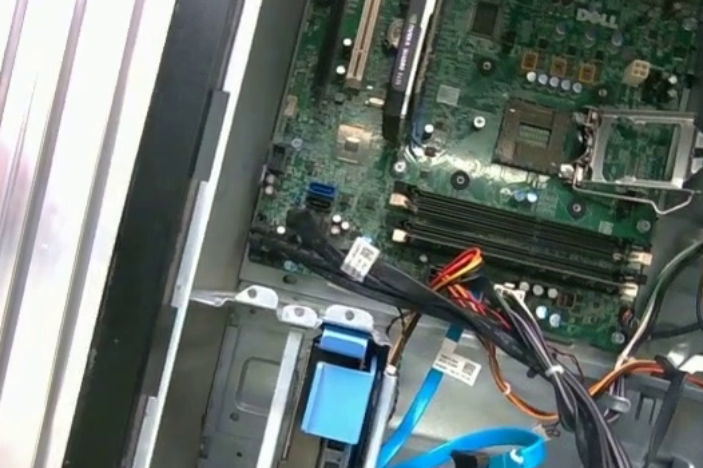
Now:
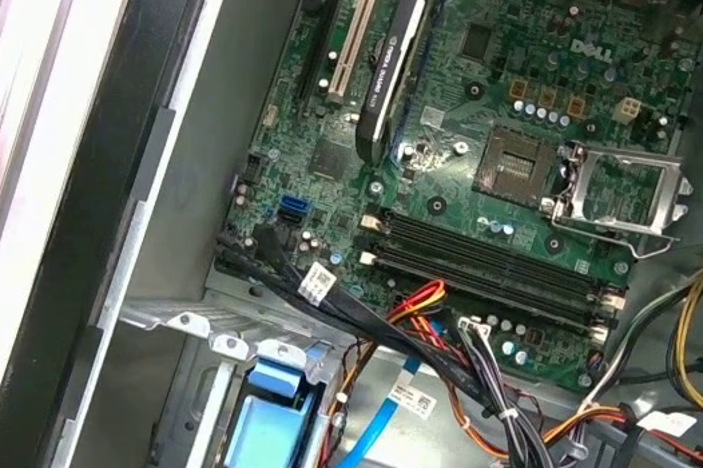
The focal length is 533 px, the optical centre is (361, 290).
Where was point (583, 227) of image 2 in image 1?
[604, 189]
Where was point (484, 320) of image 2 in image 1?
[517, 286]
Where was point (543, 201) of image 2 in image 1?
[562, 167]
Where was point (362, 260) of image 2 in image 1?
[395, 237]
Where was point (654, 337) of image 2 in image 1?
[680, 291]
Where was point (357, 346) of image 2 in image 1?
[401, 319]
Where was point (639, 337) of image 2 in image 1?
[666, 292]
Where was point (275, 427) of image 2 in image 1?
[348, 389]
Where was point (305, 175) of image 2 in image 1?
[329, 161]
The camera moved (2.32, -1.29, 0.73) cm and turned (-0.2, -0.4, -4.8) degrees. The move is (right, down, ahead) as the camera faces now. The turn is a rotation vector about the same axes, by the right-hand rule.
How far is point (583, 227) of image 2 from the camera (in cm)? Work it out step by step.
In image 1: (604, 189)
Lens distortion: small
Without the rotation = (604, 189) rotated by (0.2, 0.4, 4.8) degrees = (616, 208)
Parallax in x = 616 - 583 = 33 px
Pixels from centre = 616 - 361 = 255 px
Depth = (focal length * move right - pixels from centre * move ahead) / parallax = (533 * 2.32 - 255 * 0.73) / 33 = (1236.56 - 186.15) / 33 = 1050.41 / 33 = 31.8 cm
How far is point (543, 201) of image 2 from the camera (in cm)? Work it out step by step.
In image 1: (562, 167)
Lens distortion: small
Without the rotation = (562, 167) rotated by (0.2, 0.4, 4.8) degrees = (576, 182)
Parallax in x = 576 - 543 = 33 px
Pixels from centre = 576 - 361 = 215 px
Depth = (focal length * move right - pixels from centre * move ahead) / parallax = (533 * 2.32 - 215 * 0.73) / 33 = (1236.56 - 156.95) / 33 = 1079.61 / 33 = 32.7 cm
